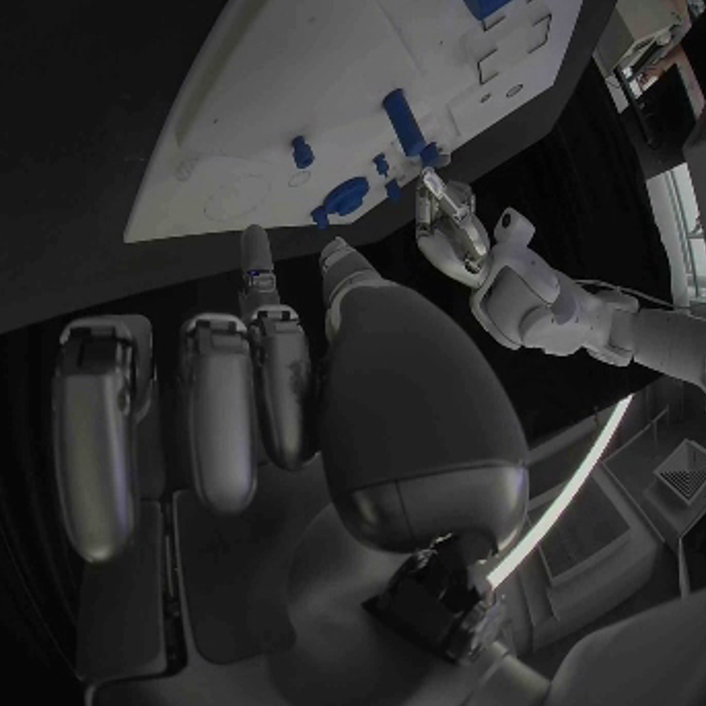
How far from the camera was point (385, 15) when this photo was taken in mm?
94

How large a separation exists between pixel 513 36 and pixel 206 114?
211 mm

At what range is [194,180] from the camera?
0.15 meters

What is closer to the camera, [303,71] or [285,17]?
[285,17]

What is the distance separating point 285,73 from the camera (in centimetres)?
9.8

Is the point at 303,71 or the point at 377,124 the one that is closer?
the point at 303,71

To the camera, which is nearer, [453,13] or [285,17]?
[285,17]

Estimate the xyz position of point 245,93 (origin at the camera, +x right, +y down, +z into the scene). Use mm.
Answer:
(-48, -96, 97)

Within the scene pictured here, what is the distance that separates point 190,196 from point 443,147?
310 mm

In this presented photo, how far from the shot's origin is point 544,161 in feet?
3.80

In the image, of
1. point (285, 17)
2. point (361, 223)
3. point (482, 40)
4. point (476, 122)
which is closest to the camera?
point (285, 17)

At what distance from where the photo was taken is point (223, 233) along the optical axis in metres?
0.27

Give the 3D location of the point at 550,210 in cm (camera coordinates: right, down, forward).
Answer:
(110.4, -56.2, 122.3)

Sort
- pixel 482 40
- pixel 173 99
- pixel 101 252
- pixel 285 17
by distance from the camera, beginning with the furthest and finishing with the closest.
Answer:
pixel 101 252 → pixel 482 40 → pixel 173 99 → pixel 285 17

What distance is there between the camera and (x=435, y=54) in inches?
5.76

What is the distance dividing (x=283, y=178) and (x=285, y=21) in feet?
0.49

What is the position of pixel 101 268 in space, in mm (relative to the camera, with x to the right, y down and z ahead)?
(-232, -54, 181)

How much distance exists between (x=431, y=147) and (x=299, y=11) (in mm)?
241

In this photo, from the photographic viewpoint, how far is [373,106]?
15.8 cm

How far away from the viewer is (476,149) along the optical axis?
41.1 cm

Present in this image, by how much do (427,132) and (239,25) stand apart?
0.23 m

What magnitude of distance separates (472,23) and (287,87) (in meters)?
0.14

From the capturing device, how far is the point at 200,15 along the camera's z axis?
2.54 inches
